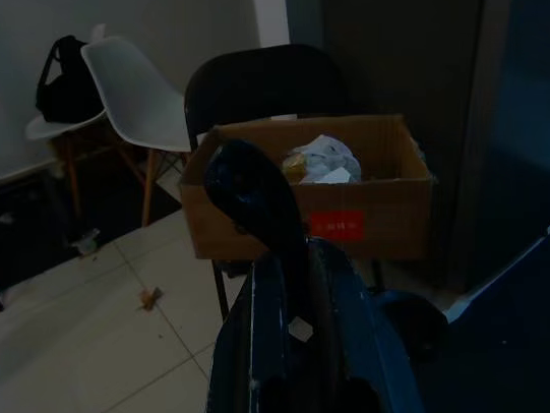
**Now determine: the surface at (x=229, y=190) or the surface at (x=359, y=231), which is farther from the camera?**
The surface at (x=359, y=231).

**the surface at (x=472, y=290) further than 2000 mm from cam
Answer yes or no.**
No.

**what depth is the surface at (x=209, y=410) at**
Approximately 72 mm.

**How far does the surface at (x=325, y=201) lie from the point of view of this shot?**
Approximately 703 mm.

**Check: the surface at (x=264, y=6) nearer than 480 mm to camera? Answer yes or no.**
No.

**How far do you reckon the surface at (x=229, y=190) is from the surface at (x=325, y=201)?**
Approximately 616 mm.

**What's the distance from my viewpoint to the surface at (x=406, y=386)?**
Approximately 66 mm.

